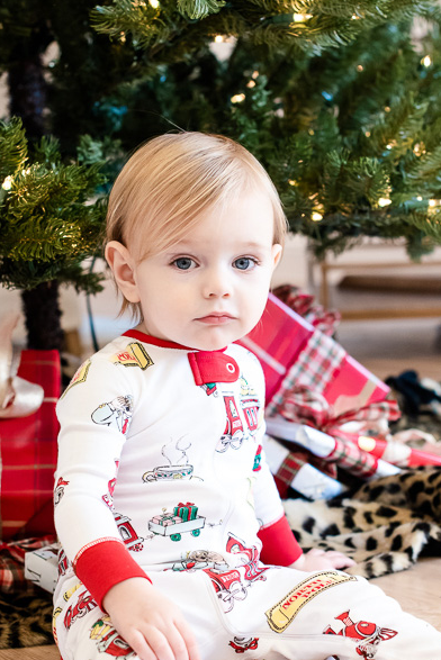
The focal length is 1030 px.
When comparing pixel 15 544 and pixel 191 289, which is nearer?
pixel 191 289

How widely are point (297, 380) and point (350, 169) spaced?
0.37 meters

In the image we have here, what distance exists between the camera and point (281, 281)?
3535 millimetres

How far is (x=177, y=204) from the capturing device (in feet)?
3.25

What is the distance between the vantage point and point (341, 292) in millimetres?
2857

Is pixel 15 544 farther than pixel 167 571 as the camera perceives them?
Yes

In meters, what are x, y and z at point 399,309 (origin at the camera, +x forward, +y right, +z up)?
(2.50, 0.44, 0.05)

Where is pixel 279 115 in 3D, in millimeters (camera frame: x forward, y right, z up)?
(1728, 98, 354)

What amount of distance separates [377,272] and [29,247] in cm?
205

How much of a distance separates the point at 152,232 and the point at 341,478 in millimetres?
659

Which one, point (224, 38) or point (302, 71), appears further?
point (302, 71)

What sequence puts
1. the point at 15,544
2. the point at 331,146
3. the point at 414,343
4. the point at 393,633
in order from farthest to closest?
1. the point at 414,343
2. the point at 331,146
3. the point at 15,544
4. the point at 393,633

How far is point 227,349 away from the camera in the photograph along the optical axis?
1108 millimetres

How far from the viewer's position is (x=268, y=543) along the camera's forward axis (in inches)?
44.4

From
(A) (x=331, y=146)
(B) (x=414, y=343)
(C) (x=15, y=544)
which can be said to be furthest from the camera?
(B) (x=414, y=343)

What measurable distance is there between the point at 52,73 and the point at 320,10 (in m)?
0.46

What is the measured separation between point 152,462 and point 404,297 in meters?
1.86

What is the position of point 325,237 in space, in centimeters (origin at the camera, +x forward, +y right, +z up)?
(165, 17, 15)

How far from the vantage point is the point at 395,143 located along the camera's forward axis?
53.9 inches

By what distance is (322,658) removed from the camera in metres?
0.96

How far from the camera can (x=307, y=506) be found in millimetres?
1401

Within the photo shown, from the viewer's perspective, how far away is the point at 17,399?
128 centimetres

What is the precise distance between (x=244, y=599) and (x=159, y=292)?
310 millimetres
